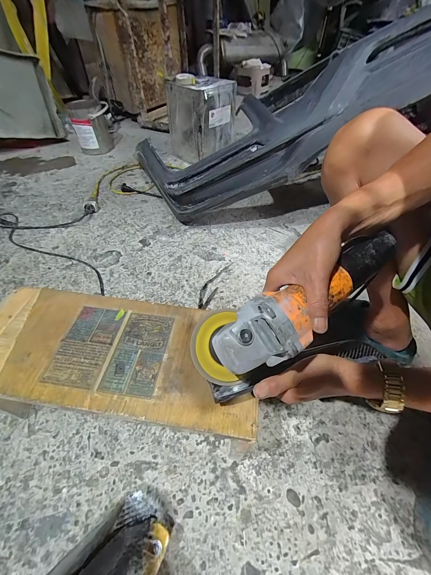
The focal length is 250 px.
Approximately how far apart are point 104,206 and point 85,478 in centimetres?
86.7

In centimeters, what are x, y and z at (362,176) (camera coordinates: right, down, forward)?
(21.8, -16.4, 36.8)

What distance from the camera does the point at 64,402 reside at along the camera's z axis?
0.318m

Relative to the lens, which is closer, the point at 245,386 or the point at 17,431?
the point at 245,386

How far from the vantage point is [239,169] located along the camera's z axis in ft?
2.228

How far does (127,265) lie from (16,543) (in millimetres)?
593

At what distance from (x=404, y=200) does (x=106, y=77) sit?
6.108 feet

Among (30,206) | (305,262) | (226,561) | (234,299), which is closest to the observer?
(305,262)

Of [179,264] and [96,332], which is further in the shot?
[179,264]

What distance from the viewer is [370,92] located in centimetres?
57.8

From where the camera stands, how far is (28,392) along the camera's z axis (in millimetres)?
323

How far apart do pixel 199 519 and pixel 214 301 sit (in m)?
0.428

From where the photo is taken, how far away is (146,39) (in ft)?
4.479

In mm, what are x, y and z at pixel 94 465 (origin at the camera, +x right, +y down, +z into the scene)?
(-210, 309, 430)

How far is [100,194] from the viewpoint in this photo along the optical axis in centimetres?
104.0

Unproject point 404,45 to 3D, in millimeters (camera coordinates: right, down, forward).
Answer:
(424, -542, 556)

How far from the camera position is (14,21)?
60.65 inches

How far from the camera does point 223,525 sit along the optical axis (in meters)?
0.386

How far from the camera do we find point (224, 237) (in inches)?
33.38

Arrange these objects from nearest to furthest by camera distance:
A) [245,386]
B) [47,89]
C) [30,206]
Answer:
[245,386]
[30,206]
[47,89]

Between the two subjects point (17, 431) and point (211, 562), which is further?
point (17, 431)

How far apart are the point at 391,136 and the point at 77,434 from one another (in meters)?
0.698

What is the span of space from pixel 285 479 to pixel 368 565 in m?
0.143
